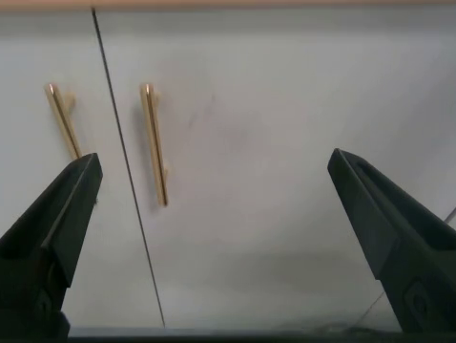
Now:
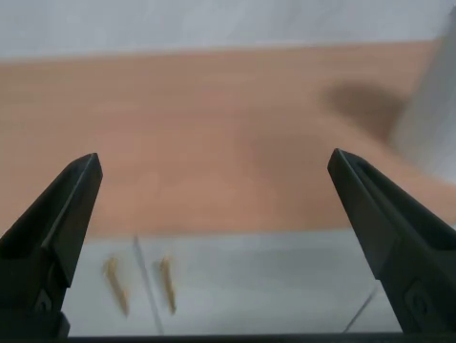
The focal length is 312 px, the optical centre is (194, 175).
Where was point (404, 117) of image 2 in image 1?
out of view
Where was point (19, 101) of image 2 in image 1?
out of view
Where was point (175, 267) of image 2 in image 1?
[173, 133]
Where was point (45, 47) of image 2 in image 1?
out of view
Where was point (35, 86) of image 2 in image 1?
out of view
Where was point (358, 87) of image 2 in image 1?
out of view
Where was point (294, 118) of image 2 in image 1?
out of view
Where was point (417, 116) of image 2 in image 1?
out of view
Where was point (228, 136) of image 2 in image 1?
out of view
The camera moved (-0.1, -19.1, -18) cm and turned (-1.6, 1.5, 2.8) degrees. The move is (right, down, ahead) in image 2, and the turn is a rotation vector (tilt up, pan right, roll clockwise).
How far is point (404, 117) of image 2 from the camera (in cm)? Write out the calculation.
Same point in image 1: out of view, so can't triangulate
Estimated depth ≈ 47.3 cm
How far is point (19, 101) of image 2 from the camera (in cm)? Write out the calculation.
Same point in image 1: out of view, so can't triangulate
Estimated depth ≈ 65.4 cm
